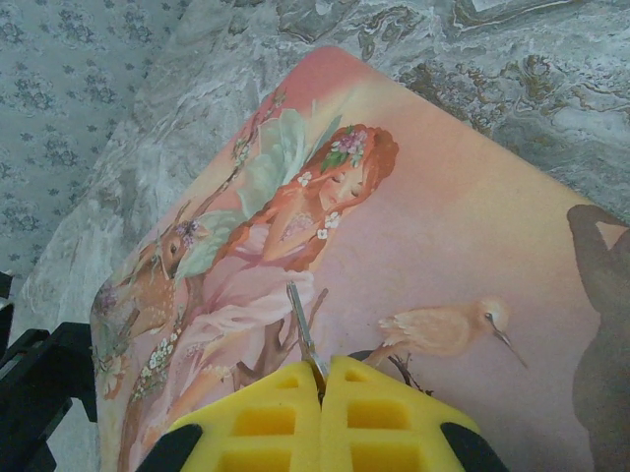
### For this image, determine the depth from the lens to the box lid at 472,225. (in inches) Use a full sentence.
In camera coordinates, the box lid at 472,225 has a depth of 3.9 inches.

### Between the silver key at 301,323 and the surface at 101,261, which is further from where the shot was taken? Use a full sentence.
Of the surface at 101,261 and the silver key at 301,323, the one farther from the camera is the surface at 101,261.

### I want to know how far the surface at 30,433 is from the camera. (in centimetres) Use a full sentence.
The surface at 30,433 appears at a camera distance of 18.9 centimetres.

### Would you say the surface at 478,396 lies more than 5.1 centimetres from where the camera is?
Yes

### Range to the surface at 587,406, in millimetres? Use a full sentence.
The surface at 587,406 appears at a camera distance of 75 millimetres.

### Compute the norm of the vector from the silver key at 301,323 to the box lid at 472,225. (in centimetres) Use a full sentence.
The box lid at 472,225 lies at a distance from the silver key at 301,323 of about 5.4 centimetres.

